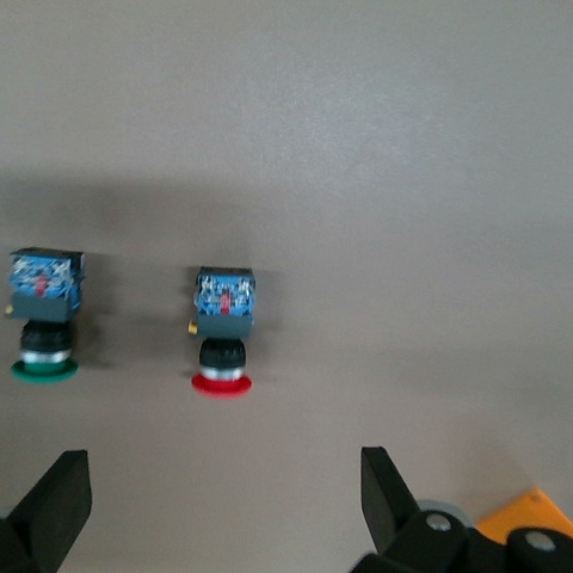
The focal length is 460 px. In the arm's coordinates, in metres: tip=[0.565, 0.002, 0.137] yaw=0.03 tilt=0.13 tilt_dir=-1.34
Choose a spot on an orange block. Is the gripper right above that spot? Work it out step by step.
Orange block: at (533, 510)
Spot straight below the gripper: (230, 340)
Gap right in the picture ≈ 0.219 m
Gap up in the picture ≈ -0.146 m
Picture right, in the arm's axes = (cos(yaw), sin(yaw)) = (cos(0.03), sin(0.03)) = (1.000, 0.030)
Picture up, in the arm's axes = (-sin(yaw), cos(yaw)) = (-0.030, 1.000)
Move = gap right · picture right + gap up · picture up = 0.219 · (1.000, 0.030) + (-0.146) · (-0.030, 1.000) = (0.223, -0.139) m
Goal = tip + move = (0.565, 0.002) + (0.223, -0.139) = (0.788, -0.137) m
Distance to move = √(0.223² + (-0.139)²) = 0.263 m
Lined up (within 0.02 m)? 0.263 ≥ 0.02, so no
